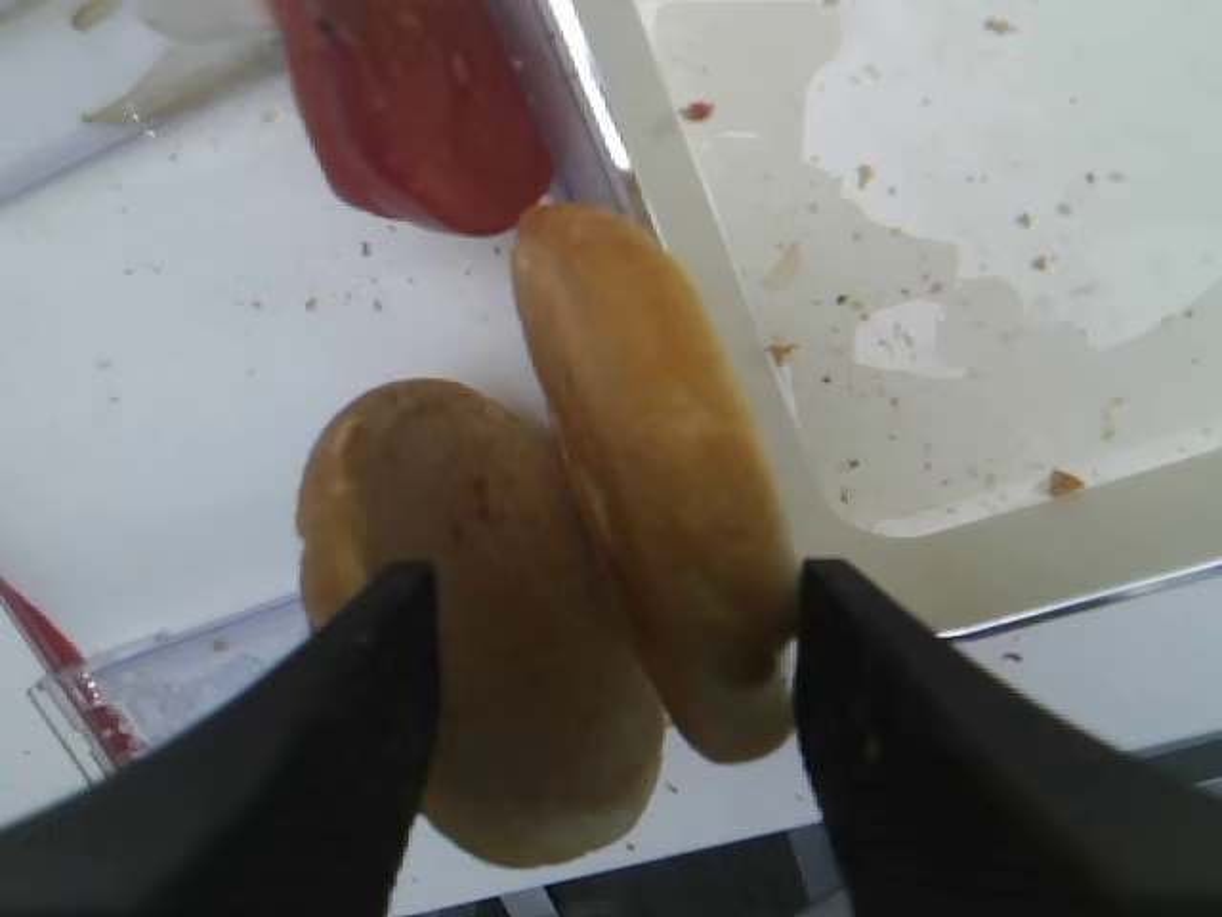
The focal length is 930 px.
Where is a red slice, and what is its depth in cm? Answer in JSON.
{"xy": [417, 115], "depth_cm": 13.4}
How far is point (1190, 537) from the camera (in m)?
0.17
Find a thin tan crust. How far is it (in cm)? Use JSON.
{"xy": [426, 472], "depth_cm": 13.6}
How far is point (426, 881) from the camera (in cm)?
25.5
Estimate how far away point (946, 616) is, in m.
0.18
